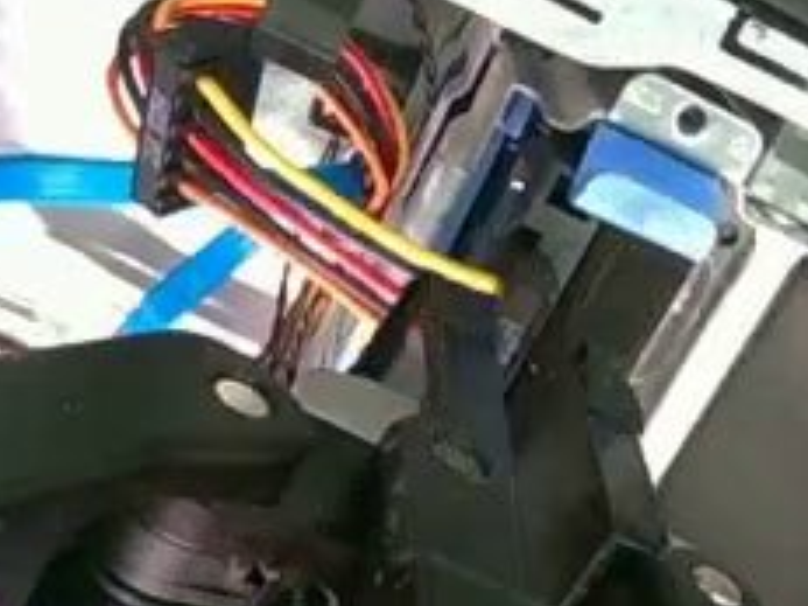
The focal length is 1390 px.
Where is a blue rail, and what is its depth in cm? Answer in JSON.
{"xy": [648, 183], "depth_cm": 15.5}
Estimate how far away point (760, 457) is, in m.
0.294
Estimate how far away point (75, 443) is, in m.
0.099
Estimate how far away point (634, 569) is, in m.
0.129
